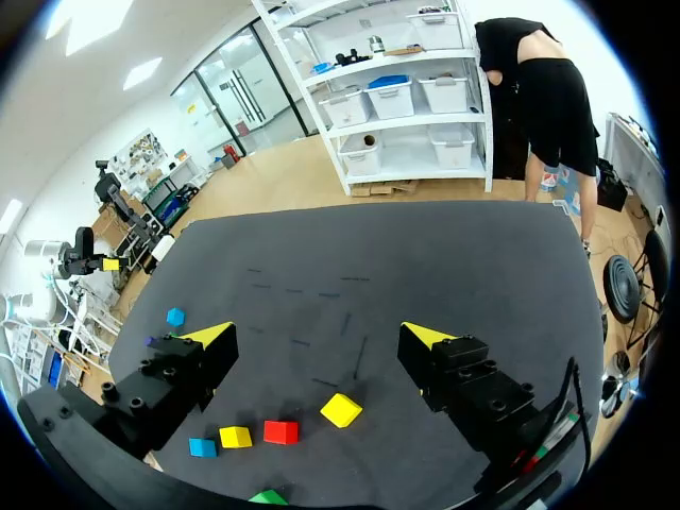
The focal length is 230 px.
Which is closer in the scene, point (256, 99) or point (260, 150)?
point (256, 99)

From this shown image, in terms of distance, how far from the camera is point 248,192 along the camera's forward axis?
270.9cm

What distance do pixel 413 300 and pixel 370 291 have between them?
6.6cm

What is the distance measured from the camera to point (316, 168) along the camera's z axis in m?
2.385

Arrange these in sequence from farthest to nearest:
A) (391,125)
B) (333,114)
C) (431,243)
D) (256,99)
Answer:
(256,99)
(333,114)
(391,125)
(431,243)

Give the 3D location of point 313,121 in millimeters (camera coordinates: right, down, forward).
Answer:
(-191, -1985, 3136)

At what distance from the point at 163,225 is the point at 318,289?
155.18 inches

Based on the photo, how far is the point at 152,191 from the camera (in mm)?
3401

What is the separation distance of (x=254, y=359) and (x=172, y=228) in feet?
12.947

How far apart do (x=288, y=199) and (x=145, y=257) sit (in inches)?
91.77

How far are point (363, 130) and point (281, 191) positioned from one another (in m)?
1.273

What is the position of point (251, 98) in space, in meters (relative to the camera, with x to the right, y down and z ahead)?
(-1.277, -2.558, 3.063)

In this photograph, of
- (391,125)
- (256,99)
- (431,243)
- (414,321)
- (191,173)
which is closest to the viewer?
(414,321)

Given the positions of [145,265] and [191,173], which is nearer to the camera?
[145,265]

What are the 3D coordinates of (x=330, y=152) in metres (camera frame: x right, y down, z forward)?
(0.035, -0.696, 1.538)

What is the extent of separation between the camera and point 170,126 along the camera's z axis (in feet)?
11.111

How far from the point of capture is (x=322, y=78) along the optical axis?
1.128m

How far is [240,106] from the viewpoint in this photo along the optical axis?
3.251 meters

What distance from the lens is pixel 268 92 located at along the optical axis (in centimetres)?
293.5

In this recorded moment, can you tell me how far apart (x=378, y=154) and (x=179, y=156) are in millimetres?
4374

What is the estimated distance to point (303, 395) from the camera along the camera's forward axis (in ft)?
0.801

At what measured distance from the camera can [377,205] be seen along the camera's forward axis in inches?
17.22

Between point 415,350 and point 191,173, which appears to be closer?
point 415,350
